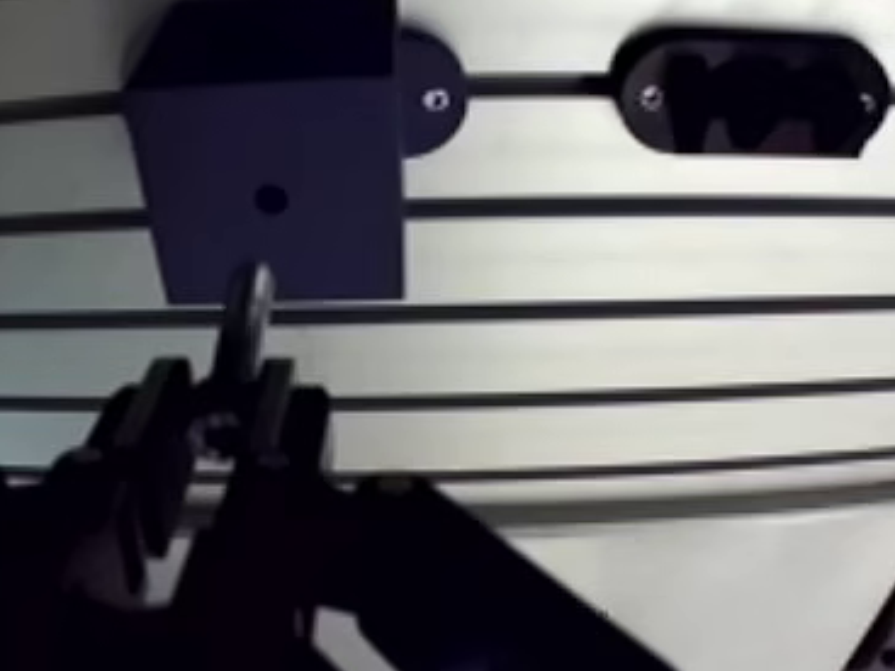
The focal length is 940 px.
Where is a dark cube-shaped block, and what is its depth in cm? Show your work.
Pixel: (261, 113)
Endpoints: (138, 150), (401, 142)
Size in the image = √((401 - 138)² + (150 - 142)²) = 263 px
Physical size ≈ 7.3 cm
Distance from the camera = focal length · physical size / size in the image = 940 · 7.3 / 263 = 26.1 cm
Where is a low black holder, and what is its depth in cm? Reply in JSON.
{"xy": [772, 93], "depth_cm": 28.1}
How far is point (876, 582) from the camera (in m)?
0.478
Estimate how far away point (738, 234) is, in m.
0.349
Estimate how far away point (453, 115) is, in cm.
31.1
